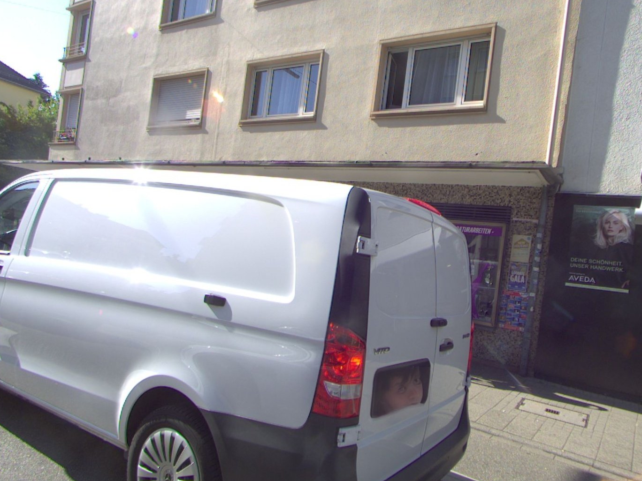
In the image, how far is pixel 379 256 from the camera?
80.6 inches

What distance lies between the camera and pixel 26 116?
147ft

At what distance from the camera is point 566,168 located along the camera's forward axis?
22.5ft

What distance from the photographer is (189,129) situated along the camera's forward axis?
491 inches

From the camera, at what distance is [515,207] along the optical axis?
7310mm

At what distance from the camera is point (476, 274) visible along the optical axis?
124 inches

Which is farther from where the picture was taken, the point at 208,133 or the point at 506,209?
the point at 208,133

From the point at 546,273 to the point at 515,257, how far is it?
0.53 meters

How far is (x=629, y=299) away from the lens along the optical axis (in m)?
6.17

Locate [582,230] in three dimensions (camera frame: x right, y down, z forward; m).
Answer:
(3.92, -0.15, 6.59)

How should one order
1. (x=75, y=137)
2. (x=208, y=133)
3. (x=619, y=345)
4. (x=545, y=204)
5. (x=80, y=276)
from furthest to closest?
1. (x=75, y=137)
2. (x=208, y=133)
3. (x=545, y=204)
4. (x=619, y=345)
5. (x=80, y=276)

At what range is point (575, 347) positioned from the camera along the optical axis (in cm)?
650

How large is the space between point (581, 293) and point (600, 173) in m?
1.75

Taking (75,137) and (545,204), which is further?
(75,137)

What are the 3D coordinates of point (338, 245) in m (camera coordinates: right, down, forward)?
(0.08, 0.02, 2.08)

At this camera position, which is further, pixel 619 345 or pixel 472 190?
pixel 472 190

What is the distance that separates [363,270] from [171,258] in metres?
1.14

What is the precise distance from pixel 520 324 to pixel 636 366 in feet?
5.44

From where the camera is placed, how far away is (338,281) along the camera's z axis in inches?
77.8

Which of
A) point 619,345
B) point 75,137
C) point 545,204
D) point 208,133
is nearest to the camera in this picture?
point 619,345

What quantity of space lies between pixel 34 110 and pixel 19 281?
4107cm

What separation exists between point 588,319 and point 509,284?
4.15 ft

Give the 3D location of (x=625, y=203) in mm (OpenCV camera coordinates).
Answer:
(4396, -523, 6305)
